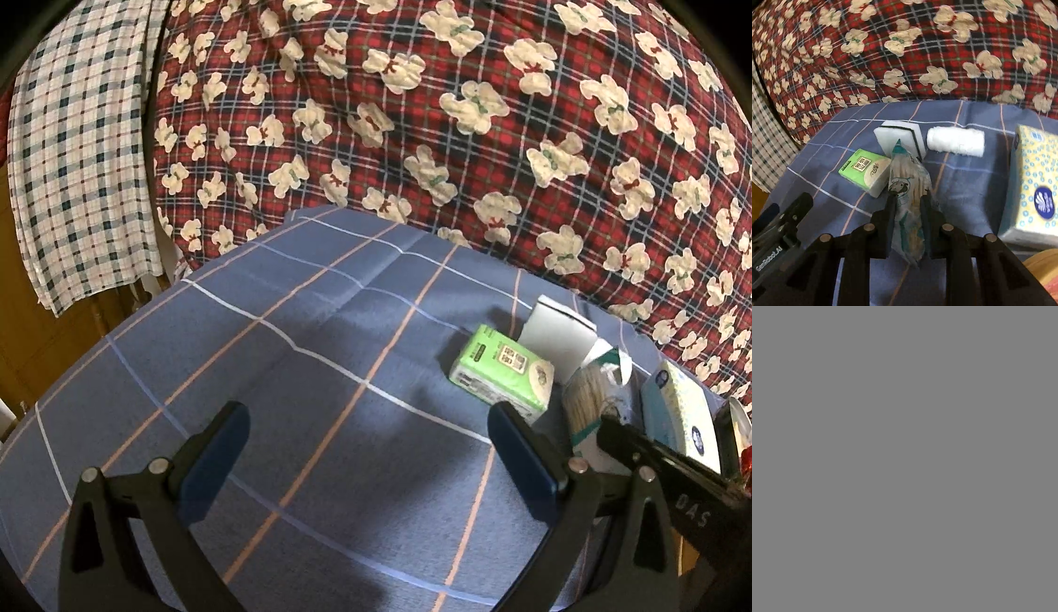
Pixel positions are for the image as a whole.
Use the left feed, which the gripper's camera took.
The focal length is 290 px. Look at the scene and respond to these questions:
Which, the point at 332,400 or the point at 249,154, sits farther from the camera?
the point at 249,154

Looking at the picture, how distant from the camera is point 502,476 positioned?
138mm

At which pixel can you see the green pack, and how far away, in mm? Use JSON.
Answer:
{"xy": [501, 372], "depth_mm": 166}

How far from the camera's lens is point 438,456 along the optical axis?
0.479ft

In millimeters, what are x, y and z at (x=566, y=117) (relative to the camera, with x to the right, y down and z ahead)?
(212, -217, 192)

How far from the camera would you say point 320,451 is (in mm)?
139

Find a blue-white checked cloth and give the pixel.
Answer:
(80, 151)

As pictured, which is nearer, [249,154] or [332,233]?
[332,233]

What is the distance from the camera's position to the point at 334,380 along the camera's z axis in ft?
0.575

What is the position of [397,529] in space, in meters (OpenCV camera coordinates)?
(0.014, 0.100, 0.113)

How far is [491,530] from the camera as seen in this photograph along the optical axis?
113mm

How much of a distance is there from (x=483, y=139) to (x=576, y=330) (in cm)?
22.7

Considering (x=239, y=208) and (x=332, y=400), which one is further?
(x=239, y=208)

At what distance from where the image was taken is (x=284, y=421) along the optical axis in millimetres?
148

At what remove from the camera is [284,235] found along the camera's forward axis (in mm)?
311

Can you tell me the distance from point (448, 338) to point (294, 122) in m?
0.398

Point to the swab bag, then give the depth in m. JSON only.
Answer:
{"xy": [588, 409], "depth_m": 0.140}

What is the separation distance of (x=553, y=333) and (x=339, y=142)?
366mm

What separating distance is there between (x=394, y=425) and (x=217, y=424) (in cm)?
10.3

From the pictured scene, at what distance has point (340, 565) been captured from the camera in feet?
0.311
